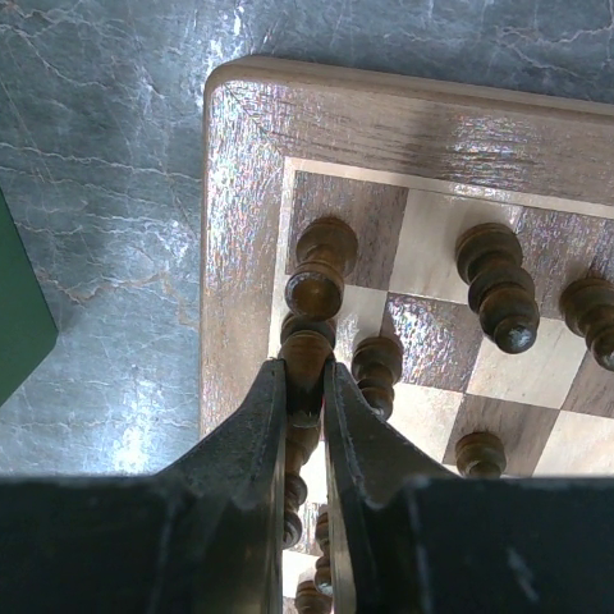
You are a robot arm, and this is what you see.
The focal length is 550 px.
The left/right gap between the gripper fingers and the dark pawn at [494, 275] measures 4 centimeters to the right.
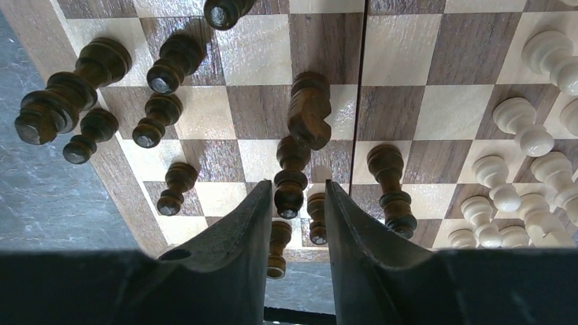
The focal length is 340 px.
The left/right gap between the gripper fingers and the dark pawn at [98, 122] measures 9 centimeters to the left.
